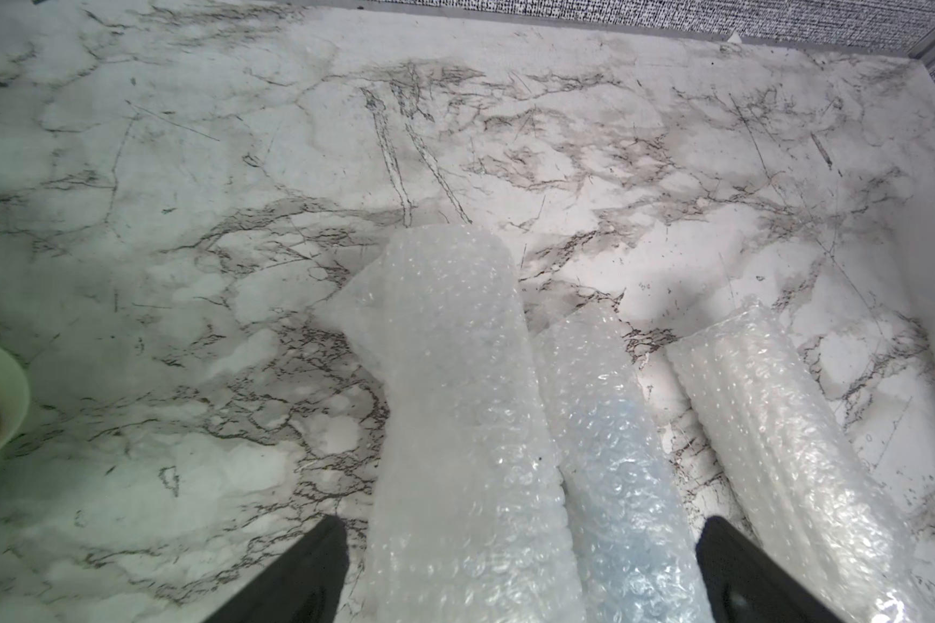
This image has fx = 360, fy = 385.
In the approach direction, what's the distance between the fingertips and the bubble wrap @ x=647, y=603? 3.5 cm
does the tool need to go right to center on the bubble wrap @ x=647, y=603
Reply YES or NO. YES
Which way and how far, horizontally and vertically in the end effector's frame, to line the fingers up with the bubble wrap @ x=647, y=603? 6.1 cm to the right, 9.8 cm down
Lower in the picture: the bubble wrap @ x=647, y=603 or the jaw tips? the bubble wrap @ x=647, y=603
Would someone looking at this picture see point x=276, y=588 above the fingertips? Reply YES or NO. NO
